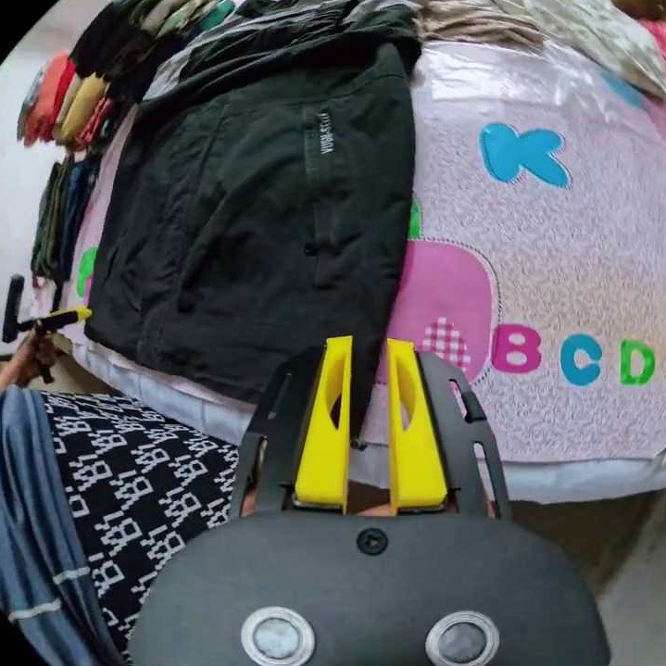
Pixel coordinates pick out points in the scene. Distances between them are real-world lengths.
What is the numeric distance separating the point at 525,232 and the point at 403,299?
148 millimetres

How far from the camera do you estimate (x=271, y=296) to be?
29.0 cm

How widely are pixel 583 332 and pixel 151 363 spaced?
561 millimetres

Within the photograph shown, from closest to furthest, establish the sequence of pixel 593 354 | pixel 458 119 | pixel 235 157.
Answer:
pixel 593 354 < pixel 458 119 < pixel 235 157

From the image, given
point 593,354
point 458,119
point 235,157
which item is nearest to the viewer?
point 593,354

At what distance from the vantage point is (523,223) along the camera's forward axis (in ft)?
0.67

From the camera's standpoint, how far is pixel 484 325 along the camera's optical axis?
0.701ft

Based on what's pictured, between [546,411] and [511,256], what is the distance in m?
0.16

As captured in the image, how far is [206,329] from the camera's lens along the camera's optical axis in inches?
12.54

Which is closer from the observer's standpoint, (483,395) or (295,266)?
(483,395)

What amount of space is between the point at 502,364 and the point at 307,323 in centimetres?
19.8

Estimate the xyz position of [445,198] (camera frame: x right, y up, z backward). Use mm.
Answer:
(115, 144, -236)

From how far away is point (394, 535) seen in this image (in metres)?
0.04

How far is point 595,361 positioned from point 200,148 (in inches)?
24.48

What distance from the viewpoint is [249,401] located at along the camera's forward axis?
29.1 cm

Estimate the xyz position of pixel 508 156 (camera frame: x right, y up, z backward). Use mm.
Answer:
(192, 205, -209)

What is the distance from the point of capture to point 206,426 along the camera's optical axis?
338 mm

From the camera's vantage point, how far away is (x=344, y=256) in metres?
0.26

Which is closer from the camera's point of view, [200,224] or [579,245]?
[579,245]

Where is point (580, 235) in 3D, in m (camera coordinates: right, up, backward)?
(0.256, 0.106, -0.180)

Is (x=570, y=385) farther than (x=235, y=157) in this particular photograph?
No

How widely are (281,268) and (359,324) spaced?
0.373ft

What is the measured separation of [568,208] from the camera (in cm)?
18.5
